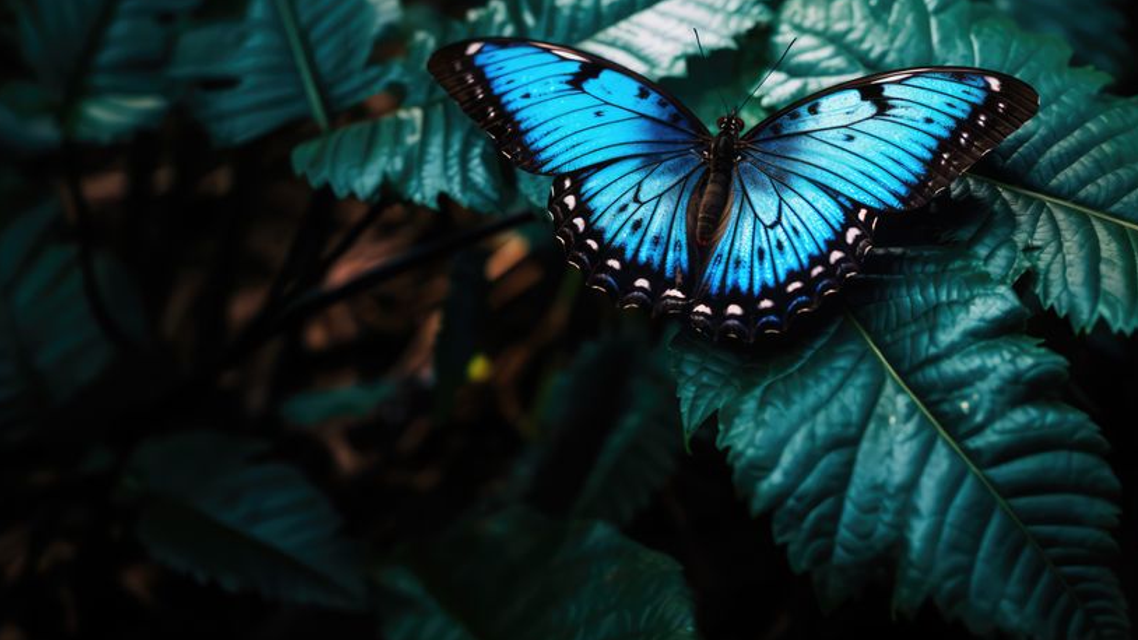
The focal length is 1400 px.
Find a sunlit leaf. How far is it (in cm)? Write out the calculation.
Location: (930, 457)
Edge pixels: (680, 340), (1128, 635)
Apparent size = sqrt((1128 - 680)^2 + (635 - 340)^2) = 536 px
Physical size ≈ 10.1 cm
Depth = focal length * physical size / apparent size = 1400 * 10.1 / 536 = 26.4 cm
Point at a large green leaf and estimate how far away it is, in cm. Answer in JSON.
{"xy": [1119, 189], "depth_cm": 29.1}
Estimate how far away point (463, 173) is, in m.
0.307
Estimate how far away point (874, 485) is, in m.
0.265
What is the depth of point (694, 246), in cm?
29.9
